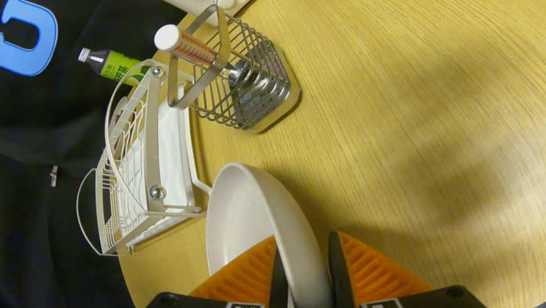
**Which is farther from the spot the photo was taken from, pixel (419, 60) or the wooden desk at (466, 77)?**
Pixel (419, 60)

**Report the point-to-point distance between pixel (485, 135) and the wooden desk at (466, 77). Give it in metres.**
0.047m

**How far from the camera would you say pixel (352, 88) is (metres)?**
0.187m

